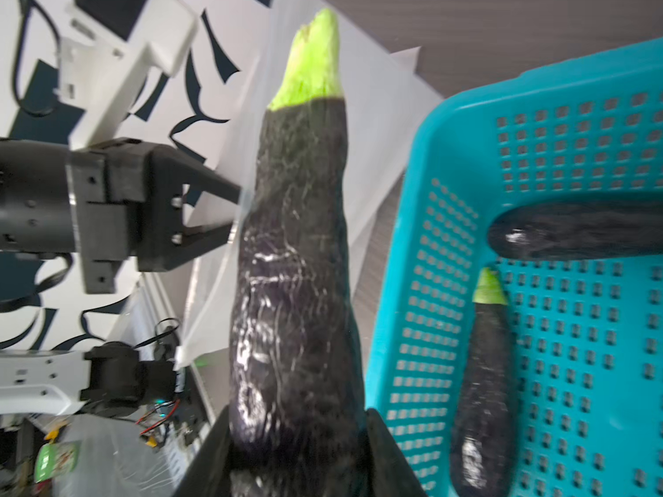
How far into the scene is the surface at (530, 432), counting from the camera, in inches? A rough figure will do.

9 inches

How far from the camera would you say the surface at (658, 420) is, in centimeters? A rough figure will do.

20 centimeters

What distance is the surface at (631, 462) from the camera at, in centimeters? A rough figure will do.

20 centimeters

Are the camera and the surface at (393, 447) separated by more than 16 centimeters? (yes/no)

No

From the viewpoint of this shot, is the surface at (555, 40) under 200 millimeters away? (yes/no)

No

